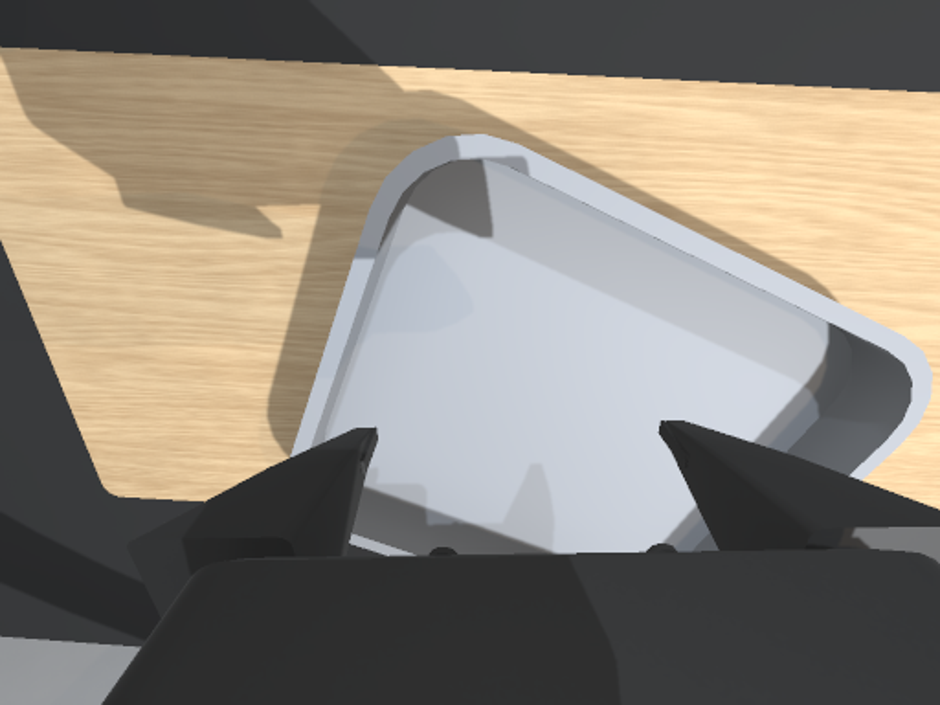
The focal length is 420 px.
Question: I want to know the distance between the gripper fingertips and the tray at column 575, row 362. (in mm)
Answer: Roughly 101mm

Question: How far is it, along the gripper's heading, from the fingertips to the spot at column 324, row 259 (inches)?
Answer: Roughly 3.7in

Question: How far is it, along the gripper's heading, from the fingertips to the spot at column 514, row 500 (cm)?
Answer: Roughly 9.4cm

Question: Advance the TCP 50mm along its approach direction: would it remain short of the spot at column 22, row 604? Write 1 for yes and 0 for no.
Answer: 1

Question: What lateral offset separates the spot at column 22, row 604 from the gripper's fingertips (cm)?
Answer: 35.8cm to the left

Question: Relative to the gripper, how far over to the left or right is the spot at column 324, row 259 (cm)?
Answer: 8.6cm to the left

